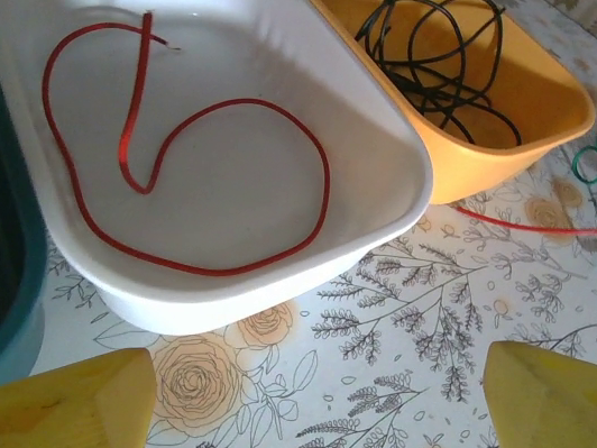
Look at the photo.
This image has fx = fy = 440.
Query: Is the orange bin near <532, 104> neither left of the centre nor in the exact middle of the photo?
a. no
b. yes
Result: b. yes
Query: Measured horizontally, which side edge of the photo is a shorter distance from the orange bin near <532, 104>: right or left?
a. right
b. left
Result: a. right
